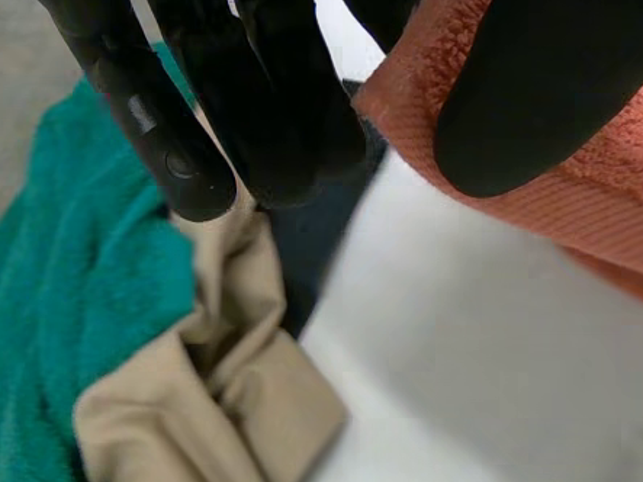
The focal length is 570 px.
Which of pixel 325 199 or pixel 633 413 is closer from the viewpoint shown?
pixel 633 413

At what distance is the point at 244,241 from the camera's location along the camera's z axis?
0.309 metres

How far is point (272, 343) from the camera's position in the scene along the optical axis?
292 millimetres

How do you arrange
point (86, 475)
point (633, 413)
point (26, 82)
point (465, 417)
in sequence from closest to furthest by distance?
point (633, 413)
point (465, 417)
point (86, 475)
point (26, 82)

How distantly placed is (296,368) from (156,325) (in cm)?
7.0

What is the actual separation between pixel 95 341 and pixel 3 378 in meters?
0.135

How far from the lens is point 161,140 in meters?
0.121

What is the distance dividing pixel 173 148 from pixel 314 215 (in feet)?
0.657

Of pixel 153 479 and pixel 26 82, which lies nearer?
pixel 153 479

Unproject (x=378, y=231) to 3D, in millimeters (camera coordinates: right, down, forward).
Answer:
(31, -5, 307)

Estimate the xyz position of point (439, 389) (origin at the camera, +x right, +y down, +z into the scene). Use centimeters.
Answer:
(5.1, 6.5, 24.9)

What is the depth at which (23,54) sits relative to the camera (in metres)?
0.551

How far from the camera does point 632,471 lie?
19.1 cm

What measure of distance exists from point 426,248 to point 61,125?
251 millimetres

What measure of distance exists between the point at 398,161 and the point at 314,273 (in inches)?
3.07

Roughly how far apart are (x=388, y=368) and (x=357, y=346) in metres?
0.022

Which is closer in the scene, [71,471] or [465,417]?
[465,417]

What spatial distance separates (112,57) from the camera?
12.2 cm

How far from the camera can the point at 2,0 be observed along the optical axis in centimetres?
52.6

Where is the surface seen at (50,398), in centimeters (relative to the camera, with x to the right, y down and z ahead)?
(-13.4, 7.8, 29.1)

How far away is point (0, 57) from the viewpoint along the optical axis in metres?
0.542

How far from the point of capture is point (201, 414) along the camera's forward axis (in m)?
0.257

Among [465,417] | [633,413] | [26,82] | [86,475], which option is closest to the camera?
[633,413]
